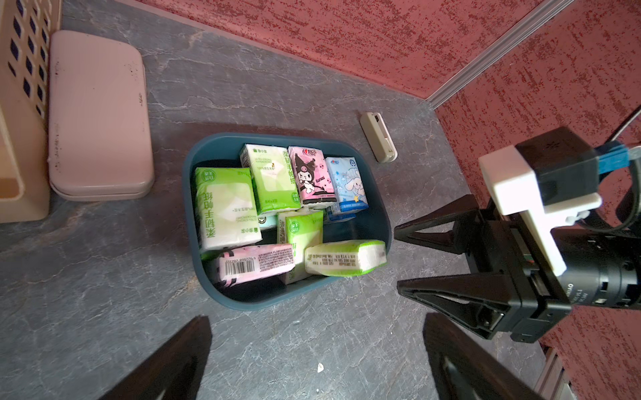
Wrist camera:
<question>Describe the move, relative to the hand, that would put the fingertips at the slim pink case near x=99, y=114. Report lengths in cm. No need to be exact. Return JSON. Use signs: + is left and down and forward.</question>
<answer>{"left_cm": 20, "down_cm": -6, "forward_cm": 16}</answer>
